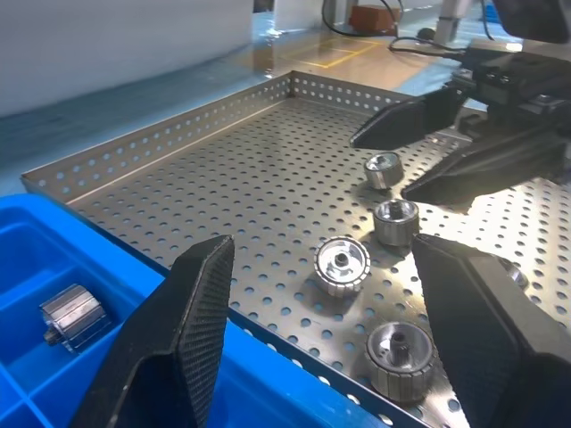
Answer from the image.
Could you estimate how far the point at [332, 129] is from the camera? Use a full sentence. The camera sees the point at [332, 129] at a depth of 18.2 inches.
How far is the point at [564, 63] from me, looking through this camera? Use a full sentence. The depth at the point at [564, 63] is 6.8 inches.
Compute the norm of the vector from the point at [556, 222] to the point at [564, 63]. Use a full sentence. Between the point at [556, 222] and the point at [564, 63], the distance is 7.3 inches.
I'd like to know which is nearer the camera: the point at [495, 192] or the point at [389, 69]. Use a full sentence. Depth-wise, of the point at [495, 192] and the point at [389, 69], the nearer is the point at [495, 192].
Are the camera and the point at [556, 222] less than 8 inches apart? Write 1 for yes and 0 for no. 0
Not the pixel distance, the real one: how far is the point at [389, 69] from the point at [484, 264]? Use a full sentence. The distance separating the point at [389, 69] and the point at [484, 264] is roughly 27.7 inches.
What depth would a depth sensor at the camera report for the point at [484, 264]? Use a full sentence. The point at [484, 264] is at a depth of 3.0 inches.
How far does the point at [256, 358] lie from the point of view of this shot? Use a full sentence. The point at [256, 358] is at a depth of 5.4 inches.
